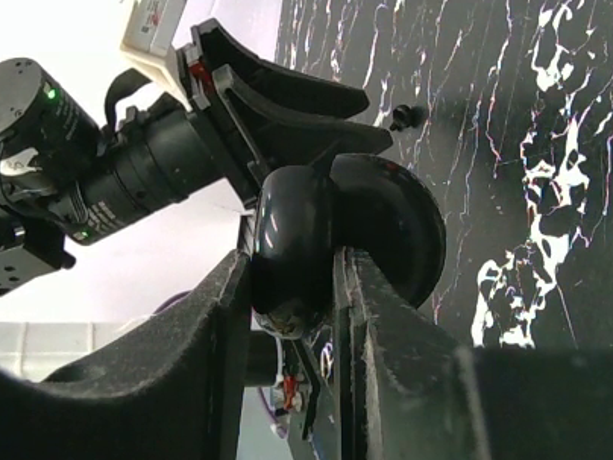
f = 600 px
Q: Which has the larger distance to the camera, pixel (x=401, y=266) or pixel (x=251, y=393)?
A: pixel (x=251, y=393)
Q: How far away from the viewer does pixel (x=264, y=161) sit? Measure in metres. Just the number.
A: 0.339
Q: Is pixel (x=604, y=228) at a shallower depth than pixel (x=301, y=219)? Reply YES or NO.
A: NO
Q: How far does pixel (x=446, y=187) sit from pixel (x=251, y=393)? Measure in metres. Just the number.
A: 0.571
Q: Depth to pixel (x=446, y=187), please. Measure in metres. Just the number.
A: 0.361
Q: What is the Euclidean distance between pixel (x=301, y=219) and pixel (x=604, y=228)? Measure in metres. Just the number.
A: 0.163
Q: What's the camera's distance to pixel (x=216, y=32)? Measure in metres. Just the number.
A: 0.366
